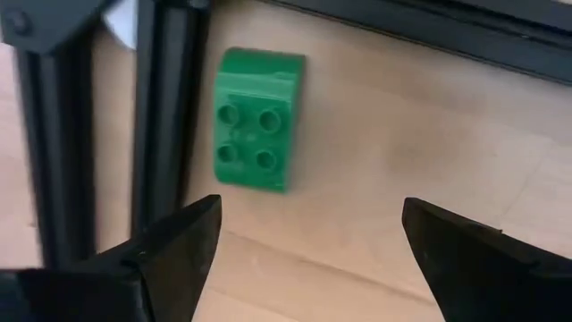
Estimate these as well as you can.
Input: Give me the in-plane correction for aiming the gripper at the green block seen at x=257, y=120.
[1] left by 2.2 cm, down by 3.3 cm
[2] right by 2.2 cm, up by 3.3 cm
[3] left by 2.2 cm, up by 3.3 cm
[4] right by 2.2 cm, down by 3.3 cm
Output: [3]
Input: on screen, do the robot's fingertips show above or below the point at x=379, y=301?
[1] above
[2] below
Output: [1]
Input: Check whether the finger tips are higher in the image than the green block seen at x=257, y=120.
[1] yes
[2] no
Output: [2]
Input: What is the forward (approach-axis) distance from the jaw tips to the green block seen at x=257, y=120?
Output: 1.5 cm
